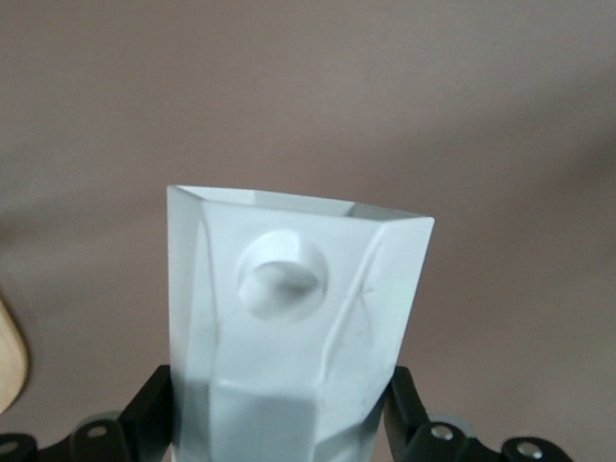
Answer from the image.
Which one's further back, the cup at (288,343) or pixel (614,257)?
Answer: Pixel (614,257) is farther.
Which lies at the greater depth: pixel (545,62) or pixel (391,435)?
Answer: Probably pixel (545,62).
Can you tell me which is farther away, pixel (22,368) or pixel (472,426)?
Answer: Pixel (472,426) sits farther back.
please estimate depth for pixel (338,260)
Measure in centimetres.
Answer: Pixel (338,260) sits about 10.8 centimeters away.
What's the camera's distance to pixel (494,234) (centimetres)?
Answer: The camera is 57.0 centimeters from pixel (494,234).
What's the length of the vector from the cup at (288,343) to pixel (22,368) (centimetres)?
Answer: roughly 43.4 centimeters
